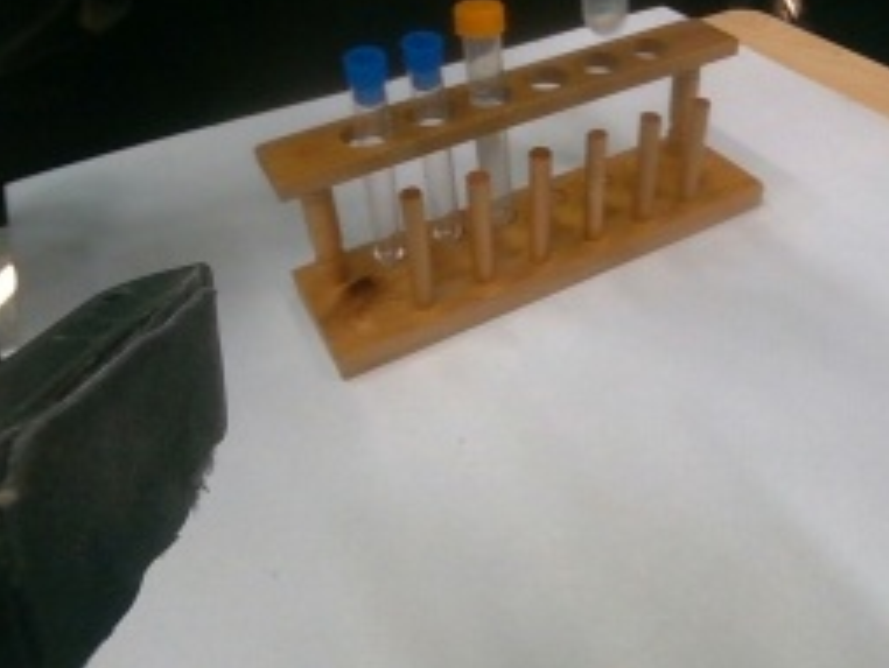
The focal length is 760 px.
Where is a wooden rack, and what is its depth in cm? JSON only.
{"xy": [642, 197], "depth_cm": 37.7}
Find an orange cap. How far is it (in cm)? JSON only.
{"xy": [474, 12], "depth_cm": 31.7}
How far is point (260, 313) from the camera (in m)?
0.364
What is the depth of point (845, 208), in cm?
41.1
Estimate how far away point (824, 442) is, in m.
0.292
